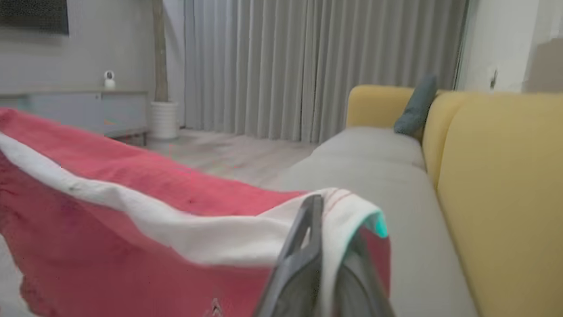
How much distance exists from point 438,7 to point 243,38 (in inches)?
81.98

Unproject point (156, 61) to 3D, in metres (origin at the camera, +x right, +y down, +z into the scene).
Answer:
(-1.230, -0.954, 3.531)

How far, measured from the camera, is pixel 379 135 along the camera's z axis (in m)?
2.095

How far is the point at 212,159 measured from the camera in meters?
2.816

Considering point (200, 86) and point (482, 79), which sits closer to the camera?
point (482, 79)

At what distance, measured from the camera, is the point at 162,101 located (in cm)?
362.7

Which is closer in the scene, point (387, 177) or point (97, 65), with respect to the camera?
point (387, 177)

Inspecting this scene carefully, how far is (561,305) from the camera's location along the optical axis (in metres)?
0.313

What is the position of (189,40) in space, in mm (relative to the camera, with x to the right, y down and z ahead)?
(-1047, -1353, 4078)

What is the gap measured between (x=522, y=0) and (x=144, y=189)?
78.52 inches

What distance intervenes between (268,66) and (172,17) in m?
1.108

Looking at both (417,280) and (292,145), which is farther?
(292,145)

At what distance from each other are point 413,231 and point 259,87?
339.5 cm

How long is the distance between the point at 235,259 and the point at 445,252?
640mm

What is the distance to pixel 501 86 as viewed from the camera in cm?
170.6

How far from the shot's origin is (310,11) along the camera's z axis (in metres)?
3.573

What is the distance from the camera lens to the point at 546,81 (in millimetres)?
1150

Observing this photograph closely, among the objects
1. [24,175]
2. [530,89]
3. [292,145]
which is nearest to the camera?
[24,175]

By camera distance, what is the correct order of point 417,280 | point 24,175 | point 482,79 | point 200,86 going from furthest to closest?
1. point 200,86
2. point 482,79
3. point 417,280
4. point 24,175

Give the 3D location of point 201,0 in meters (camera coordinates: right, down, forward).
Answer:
(-0.880, -1.755, 3.925)

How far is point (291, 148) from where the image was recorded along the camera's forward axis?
3.459m

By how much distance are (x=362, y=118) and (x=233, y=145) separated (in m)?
1.370

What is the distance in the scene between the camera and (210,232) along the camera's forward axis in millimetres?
147
